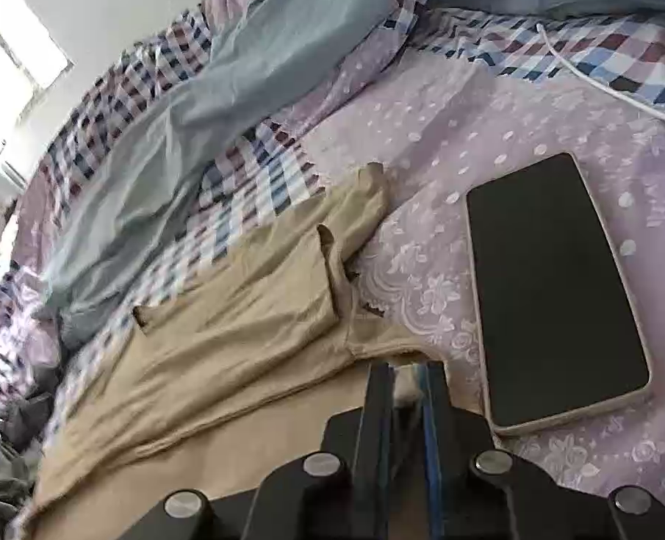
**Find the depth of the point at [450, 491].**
3.0 in

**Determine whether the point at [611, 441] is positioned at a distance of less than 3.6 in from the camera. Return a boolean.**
false

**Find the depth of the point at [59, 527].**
13.3 in

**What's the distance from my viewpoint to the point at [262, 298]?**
13.9 in

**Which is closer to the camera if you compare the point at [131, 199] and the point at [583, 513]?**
the point at [583, 513]

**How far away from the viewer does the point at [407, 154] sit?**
16.1 in

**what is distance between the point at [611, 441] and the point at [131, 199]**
33.9 in

